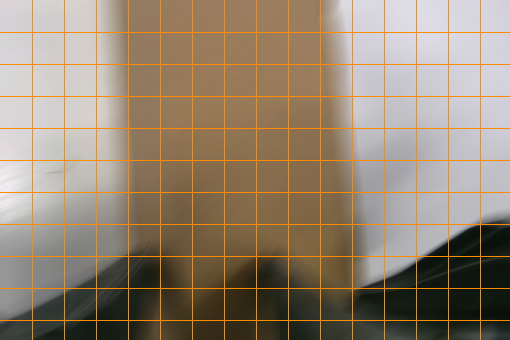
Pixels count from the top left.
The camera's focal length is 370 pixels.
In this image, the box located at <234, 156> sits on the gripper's right.
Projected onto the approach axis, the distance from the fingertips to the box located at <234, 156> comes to 33 millimetres.
